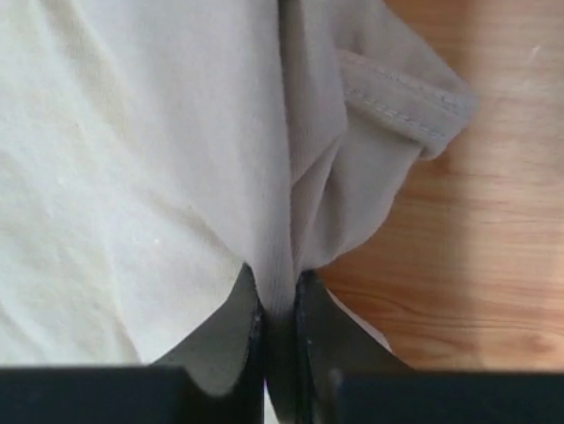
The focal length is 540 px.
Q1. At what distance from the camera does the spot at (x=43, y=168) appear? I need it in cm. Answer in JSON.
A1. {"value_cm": 21.9}

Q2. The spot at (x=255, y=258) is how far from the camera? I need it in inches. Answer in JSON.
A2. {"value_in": 4.9}

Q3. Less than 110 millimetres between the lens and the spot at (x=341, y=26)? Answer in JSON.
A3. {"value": false}

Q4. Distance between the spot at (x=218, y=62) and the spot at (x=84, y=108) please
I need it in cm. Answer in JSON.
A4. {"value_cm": 7.9}

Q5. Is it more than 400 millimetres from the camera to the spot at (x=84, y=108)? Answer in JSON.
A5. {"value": false}

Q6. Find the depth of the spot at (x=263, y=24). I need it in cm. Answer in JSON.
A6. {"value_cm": 12.3}

